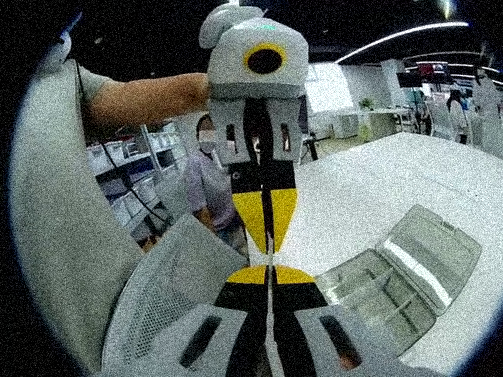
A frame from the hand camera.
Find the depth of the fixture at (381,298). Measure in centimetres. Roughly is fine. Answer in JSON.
{"result_cm": 16}
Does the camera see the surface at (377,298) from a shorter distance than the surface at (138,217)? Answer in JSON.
{"result": true}
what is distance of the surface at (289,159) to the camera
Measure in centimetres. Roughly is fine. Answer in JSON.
{"result_cm": 13}
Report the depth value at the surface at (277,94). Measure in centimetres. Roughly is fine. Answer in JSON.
{"result_cm": 12}
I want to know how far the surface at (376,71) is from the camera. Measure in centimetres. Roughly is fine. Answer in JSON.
{"result_cm": 340}
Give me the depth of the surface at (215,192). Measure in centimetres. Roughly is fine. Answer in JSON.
{"result_cm": 94}
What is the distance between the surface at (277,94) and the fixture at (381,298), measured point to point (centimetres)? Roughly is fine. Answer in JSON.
{"result_cm": 29}
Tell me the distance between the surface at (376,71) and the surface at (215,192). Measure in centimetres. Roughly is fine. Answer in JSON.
{"result_cm": 612}
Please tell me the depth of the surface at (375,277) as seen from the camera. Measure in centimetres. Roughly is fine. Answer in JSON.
{"result_cm": 19}
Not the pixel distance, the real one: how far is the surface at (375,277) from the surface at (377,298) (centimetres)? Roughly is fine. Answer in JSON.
{"result_cm": 4}
